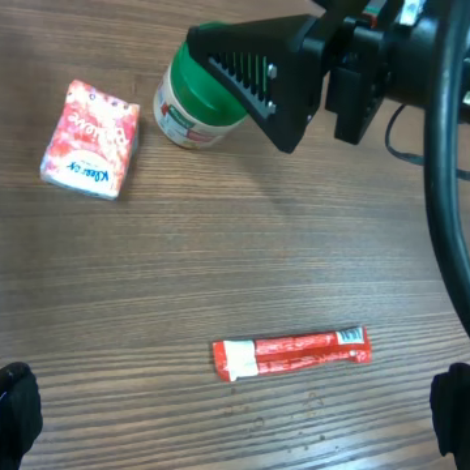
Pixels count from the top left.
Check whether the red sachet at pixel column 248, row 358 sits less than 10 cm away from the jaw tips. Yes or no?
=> no
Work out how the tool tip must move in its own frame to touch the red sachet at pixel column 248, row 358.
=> right 0.6 cm; down 17.2 cm; forward 19.9 cm
